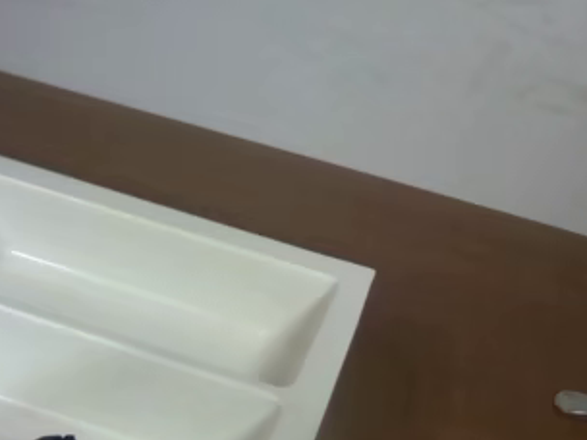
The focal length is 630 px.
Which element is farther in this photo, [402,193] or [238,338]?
[402,193]

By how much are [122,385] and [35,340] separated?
4.4 cm

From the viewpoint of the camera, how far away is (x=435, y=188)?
0.61 m

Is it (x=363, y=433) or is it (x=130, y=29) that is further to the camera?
(x=130, y=29)

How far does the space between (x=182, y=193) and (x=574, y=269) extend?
1.122 feet

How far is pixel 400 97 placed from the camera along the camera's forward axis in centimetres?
58.9

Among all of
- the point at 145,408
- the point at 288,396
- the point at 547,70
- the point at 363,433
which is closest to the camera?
the point at 288,396

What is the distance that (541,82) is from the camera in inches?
21.53

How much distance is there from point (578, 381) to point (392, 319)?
130 millimetres

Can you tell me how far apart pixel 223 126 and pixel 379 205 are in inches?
7.35

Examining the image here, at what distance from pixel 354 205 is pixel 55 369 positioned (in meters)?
0.32

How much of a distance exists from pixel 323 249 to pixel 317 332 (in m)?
0.17

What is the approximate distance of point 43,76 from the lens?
0.68 meters

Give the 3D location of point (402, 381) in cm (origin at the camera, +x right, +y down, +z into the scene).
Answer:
(6.6, 9.6, 36.5)

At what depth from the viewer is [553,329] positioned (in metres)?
0.44

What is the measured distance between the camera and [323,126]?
621 millimetres

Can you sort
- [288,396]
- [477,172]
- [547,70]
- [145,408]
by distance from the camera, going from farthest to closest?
[477,172] → [547,70] → [145,408] → [288,396]

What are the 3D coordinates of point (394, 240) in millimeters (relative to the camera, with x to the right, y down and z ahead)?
(86, 17, 517)

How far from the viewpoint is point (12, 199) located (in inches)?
15.63

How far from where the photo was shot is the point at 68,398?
0.998 feet

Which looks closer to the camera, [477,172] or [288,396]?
[288,396]

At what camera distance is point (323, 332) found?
12.37 inches

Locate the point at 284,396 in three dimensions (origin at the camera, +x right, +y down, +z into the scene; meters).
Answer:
(-0.003, 0.077, 0.273)
